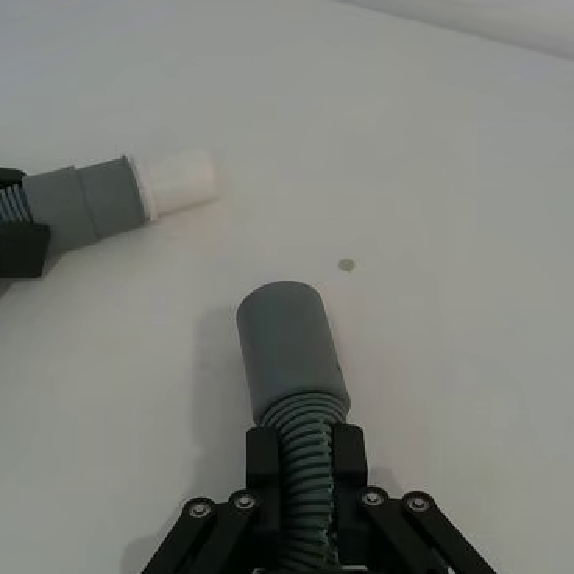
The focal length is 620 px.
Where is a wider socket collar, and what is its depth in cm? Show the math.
Position in the image: (290, 348)
Opposite edges: (244, 361), (335, 344)
Span in the image = √((335 - 244)² + (361 - 344)²) = 93 px
Actual span ≈ 2.7 cm
Distance from the camera = focal length × actual span / span in the image = 620 × 2.7 / 93 = 18.0 cm
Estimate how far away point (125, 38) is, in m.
0.264
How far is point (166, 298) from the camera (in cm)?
19.4
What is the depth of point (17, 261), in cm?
18.5
